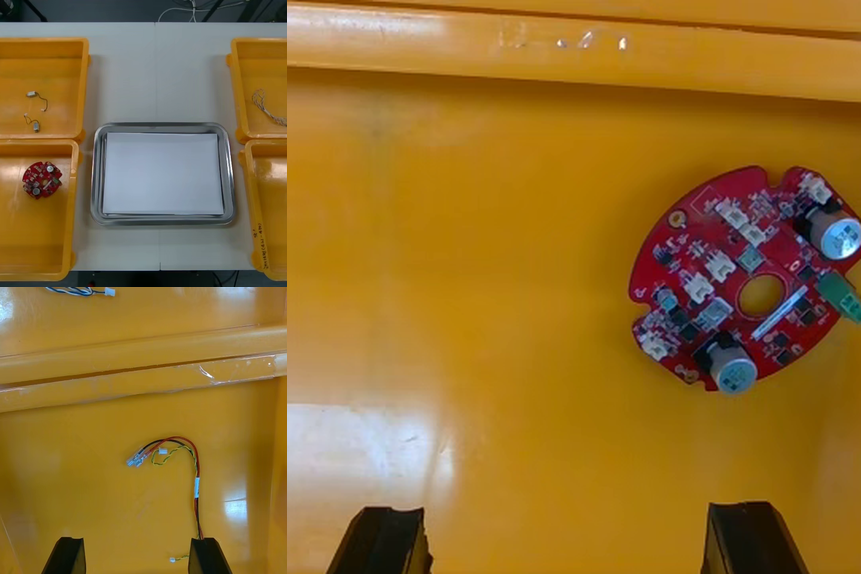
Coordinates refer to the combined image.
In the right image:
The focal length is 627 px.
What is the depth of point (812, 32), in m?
0.15
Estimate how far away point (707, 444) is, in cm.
26.9
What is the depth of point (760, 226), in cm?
22.4
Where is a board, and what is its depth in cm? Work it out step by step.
Location: (747, 277)
Endpoints: (634, 338), (853, 212)
Size in the image = sqrt((853 - 634)^2 + (338 - 212)^2) = 253 px
Actual size: about 9.0 cm
Depth = focal length * actual size / size in the image = 627 * 9.0 / 253 = 22.3 cm
